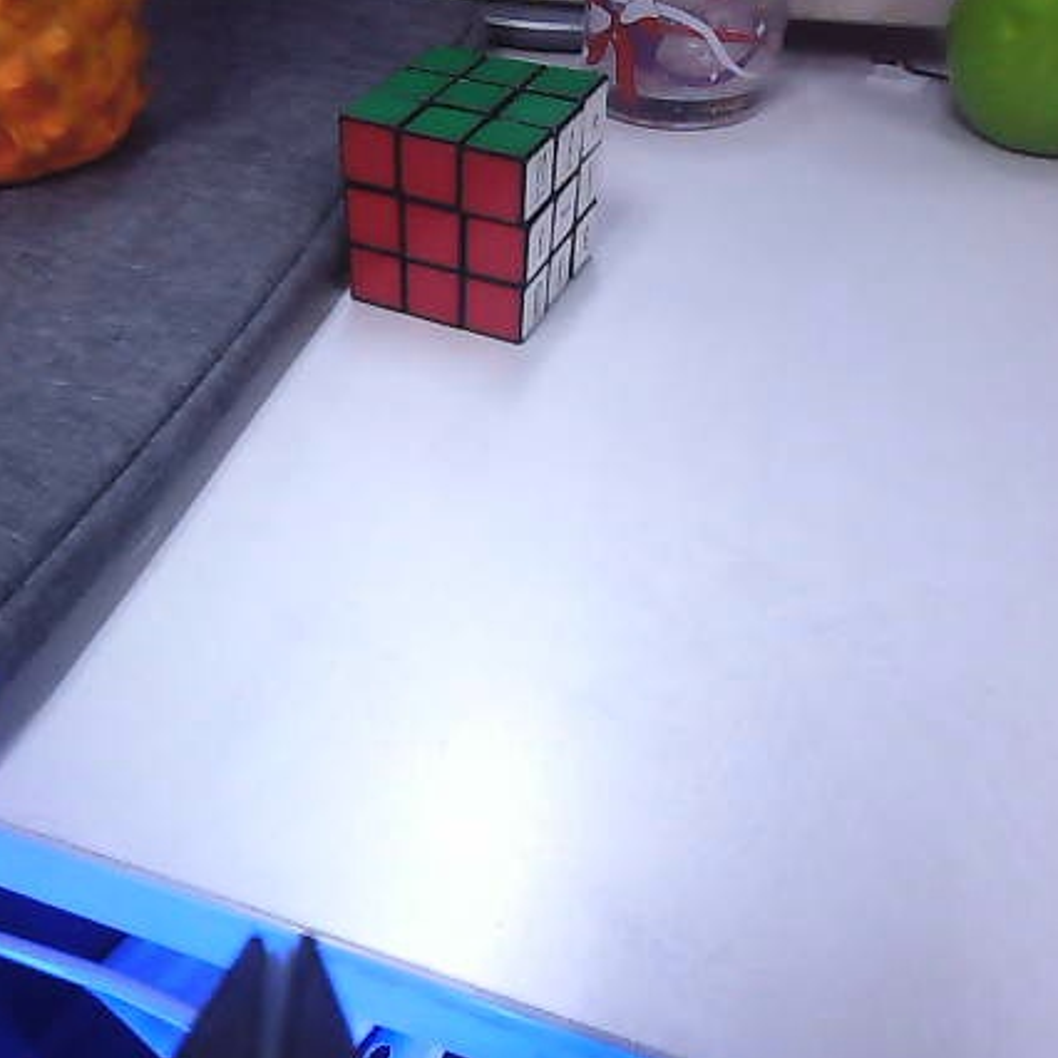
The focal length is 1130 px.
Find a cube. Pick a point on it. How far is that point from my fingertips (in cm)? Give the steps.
Where the fingertips would meet: at (278, 957), depth: about 9.6 cm
Cube: at (473, 160), depth: about 29.2 cm
Forward = object depth - fingertip depth = 29.2 - 9.6 = 19.6 cm
Right of the fingertips: about 3.2 cm
Down from the fingertips: about -13.0 cm
Total distance = sqrt(forward^2 + right^2 + down^2) = sqrt(19.6^2 + 3.2^2 + (-13.0)^2) = 23.7 cm
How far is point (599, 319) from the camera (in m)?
0.332
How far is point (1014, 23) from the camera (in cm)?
37.2
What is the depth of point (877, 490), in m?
0.272
